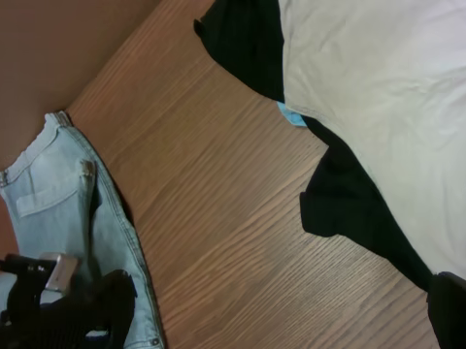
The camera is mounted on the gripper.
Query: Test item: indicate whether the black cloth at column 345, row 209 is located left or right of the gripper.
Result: right
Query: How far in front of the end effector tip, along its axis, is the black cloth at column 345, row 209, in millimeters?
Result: 224 mm
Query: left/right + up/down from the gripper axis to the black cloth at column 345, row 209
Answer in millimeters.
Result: right 69 mm and down 107 mm
